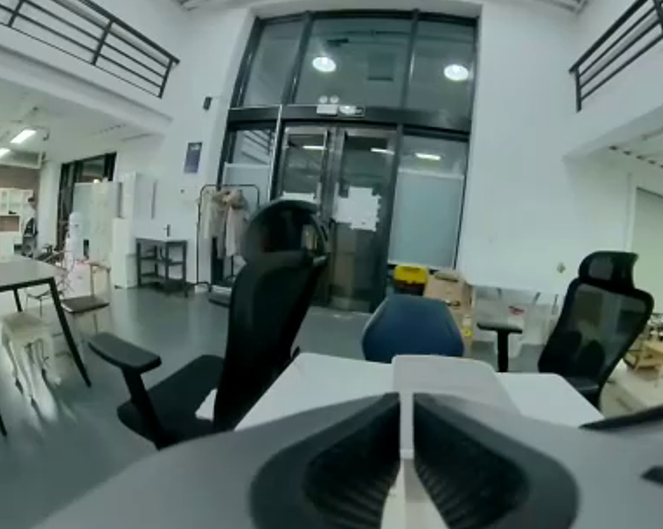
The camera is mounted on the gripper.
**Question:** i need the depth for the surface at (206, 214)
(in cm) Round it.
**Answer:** 351 cm

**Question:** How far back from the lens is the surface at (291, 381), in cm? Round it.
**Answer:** 53 cm

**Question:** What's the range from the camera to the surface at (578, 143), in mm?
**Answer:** 1909 mm

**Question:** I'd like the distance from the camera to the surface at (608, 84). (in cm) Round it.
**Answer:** 143 cm

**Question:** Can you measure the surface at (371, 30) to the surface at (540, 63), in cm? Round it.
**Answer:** 243 cm

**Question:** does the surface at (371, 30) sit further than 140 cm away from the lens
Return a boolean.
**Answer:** True

